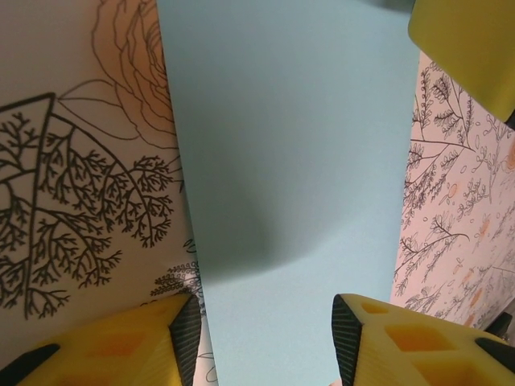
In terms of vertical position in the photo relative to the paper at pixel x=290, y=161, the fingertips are further down.
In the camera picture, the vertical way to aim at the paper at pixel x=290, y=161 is up.
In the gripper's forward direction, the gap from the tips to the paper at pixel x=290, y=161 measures 23 mm.
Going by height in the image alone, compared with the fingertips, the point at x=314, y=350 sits lower.
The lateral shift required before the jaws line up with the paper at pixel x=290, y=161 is 7 mm to the right.
